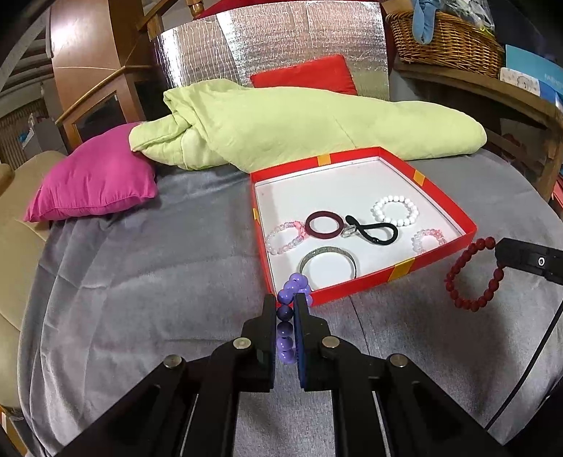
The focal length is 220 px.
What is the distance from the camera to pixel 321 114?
383 mm

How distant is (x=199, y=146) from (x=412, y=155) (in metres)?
0.43

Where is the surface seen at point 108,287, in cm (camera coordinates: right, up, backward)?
(-29.0, -9.4, -28.1)

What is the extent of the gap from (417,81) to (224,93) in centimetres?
98.2

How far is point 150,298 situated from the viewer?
0.25 meters

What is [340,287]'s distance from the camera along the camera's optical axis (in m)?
0.20

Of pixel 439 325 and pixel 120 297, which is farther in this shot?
pixel 120 297

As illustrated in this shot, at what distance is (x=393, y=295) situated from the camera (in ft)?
0.65

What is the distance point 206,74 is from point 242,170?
694 millimetres

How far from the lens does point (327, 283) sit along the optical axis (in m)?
0.23

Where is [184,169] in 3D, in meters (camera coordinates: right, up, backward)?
(-0.212, 0.132, -0.446)

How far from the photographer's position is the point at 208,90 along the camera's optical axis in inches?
16.91

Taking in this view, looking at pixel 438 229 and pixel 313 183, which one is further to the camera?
pixel 313 183

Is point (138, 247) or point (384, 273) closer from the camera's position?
point (384, 273)

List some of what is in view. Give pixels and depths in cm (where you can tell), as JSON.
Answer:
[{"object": "red box", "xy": [358, 284], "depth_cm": 20.0}, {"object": "light green quilt", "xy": [299, 125], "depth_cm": 38.6}, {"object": "maroon ring", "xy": [323, 225]}, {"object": "grey bedspread", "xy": [136, 276], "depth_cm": 28.6}, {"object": "red bracelet", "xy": [469, 274]}, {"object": "black hair tie", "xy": [375, 233]}]

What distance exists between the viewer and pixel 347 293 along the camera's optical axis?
206mm

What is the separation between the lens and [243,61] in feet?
2.43

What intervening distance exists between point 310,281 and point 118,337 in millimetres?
260
